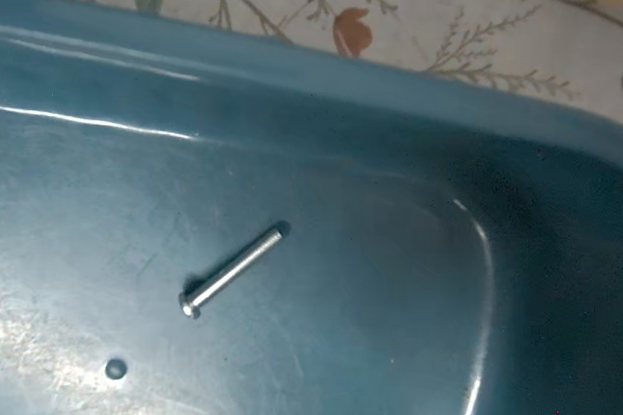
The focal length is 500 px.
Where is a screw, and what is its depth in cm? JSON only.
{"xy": [205, 289], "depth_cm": 14.3}
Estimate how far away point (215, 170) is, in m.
0.14
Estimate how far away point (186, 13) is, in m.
0.13
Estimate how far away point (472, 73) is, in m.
0.14
